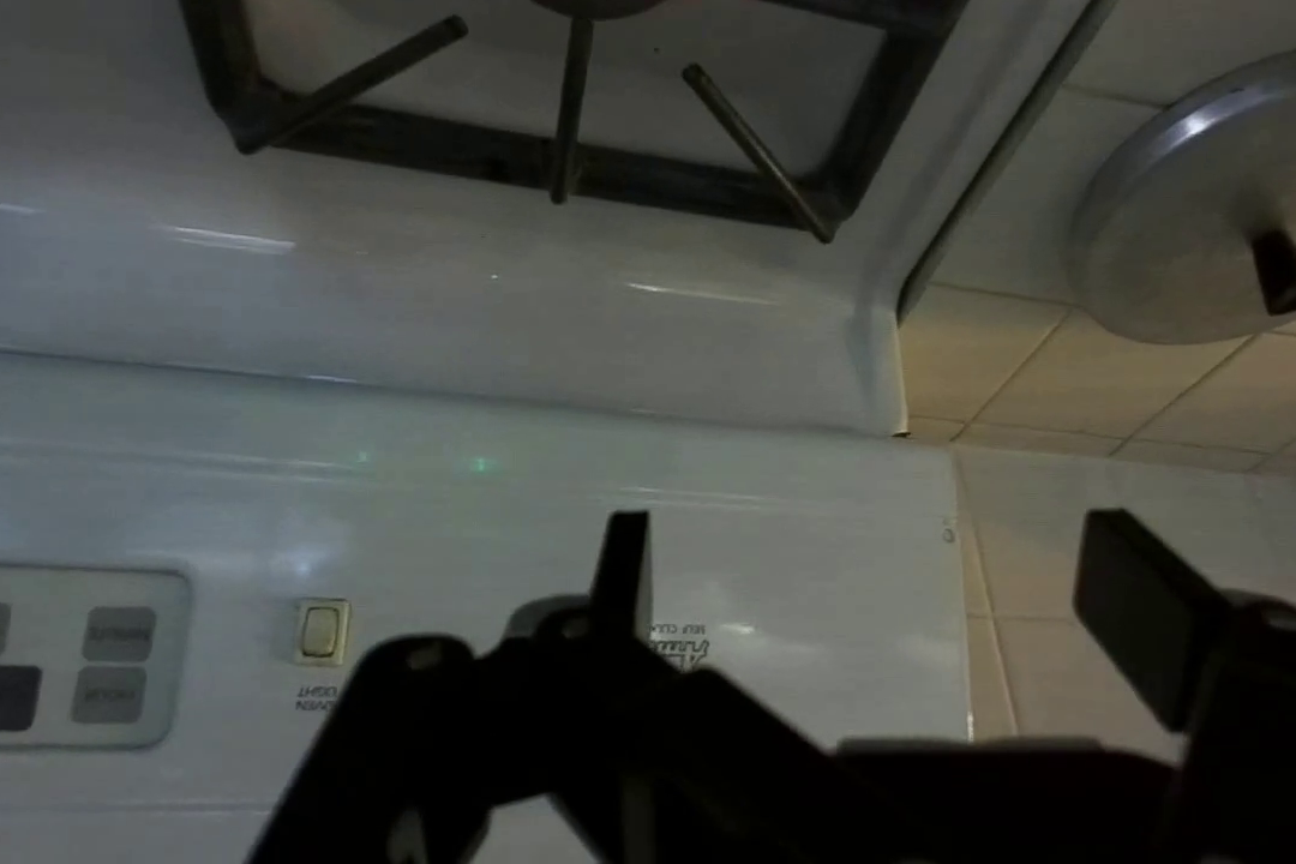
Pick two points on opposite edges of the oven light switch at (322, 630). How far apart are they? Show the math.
Physical span ≈ 2.1 cm
Edges: (320, 663), (324, 599)
Span in the image = √((324 - 320)² + (663 - 599)²) = 64 px
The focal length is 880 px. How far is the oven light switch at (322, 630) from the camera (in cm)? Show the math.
Depth = focal length · physical span / span in the image = 880 · 2.1 / 64 = 28.9 cm
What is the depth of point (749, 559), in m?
0.325
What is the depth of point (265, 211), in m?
0.372
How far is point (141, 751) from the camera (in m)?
0.267
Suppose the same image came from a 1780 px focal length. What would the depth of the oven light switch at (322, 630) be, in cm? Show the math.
Depth = focal length · physical span / span in the image = 1780 · 2.1 / 64 = 58.4 cm
